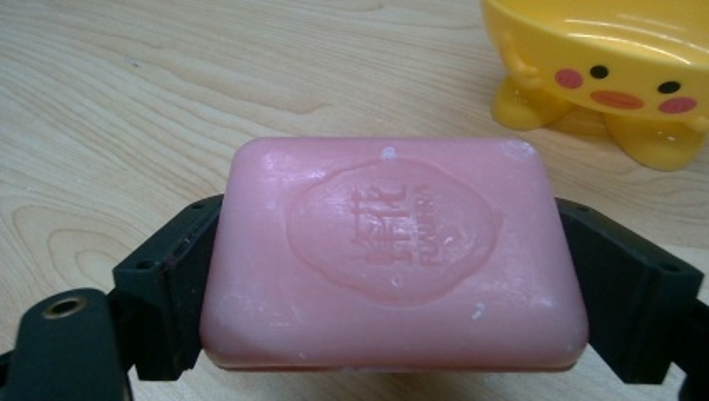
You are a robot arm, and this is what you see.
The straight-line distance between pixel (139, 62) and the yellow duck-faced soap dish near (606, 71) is twenty-six centimetres.
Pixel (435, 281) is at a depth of seven centimetres.
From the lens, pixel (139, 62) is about twenty-four centimetres away.
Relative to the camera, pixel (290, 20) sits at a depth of twenty-five centimetres.
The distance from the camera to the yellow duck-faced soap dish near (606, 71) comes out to twelve centimetres.
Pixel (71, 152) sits twenty centimetres from the camera.
